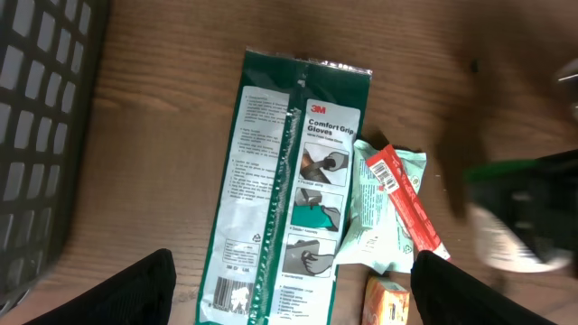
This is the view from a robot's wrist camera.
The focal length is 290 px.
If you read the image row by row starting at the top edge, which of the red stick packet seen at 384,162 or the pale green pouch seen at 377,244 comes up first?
The red stick packet
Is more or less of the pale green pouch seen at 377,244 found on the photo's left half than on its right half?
Less
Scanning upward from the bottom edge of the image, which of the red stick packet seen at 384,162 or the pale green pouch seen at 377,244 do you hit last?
The red stick packet
